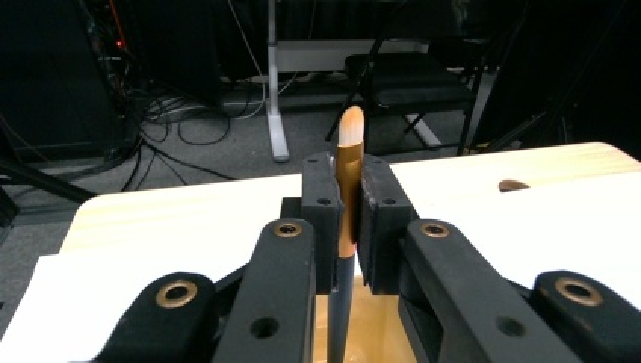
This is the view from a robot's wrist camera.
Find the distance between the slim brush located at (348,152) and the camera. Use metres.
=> Approx. 0.100 metres
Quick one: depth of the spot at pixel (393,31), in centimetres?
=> Approx. 91.2 centimetres
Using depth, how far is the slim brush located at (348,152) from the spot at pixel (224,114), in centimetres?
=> Approx. 162.0 centimetres
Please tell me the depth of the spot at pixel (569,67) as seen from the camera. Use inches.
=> Approx. 45.5 inches
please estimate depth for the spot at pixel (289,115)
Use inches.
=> Approx. 67.8 inches
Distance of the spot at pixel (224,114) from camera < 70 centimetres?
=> No
